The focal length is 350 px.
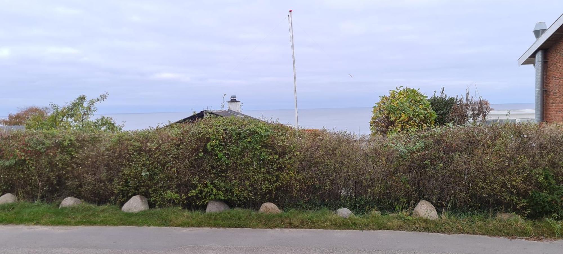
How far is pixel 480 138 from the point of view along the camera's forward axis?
5984mm

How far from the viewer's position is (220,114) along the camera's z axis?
9.11 metres

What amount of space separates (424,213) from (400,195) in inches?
22.3

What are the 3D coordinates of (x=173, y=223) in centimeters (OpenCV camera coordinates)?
(-175, 157, 572)

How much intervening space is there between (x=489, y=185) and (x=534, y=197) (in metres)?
0.69

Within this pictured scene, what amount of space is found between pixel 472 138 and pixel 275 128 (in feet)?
11.1

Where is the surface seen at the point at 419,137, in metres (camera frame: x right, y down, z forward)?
(2.42, 0.19, 6.14)

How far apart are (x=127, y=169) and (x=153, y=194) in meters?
0.65

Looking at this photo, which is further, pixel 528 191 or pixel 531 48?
pixel 531 48

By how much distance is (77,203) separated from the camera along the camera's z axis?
6543mm

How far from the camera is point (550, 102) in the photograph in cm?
1423

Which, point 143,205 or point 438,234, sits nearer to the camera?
point 438,234

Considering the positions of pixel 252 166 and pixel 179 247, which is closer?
pixel 179 247

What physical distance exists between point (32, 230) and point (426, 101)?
1185 centimetres

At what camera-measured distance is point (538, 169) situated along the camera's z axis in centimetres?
565

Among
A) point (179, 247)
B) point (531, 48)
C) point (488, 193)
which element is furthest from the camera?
point (531, 48)

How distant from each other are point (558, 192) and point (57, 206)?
875 cm

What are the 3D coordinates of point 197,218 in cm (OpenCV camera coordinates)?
(-139, 152, 583)

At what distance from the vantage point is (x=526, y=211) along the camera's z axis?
5719 mm

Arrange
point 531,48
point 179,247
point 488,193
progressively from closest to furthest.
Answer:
point 179,247, point 488,193, point 531,48

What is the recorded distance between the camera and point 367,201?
21.0 ft

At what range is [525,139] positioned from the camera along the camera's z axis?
5871 millimetres

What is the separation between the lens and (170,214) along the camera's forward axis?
597 centimetres
